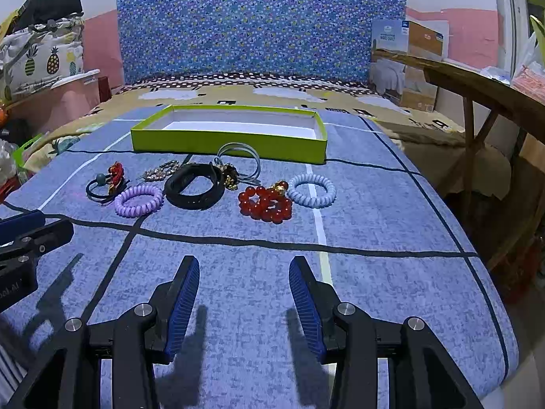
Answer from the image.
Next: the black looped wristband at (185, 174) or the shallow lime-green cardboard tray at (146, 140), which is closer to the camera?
the black looped wristband
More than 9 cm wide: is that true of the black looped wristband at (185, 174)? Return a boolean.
false
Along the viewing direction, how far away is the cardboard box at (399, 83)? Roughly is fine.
approx. 1.02 m
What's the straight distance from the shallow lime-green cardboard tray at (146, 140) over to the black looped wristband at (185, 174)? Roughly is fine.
approx. 0.12 m
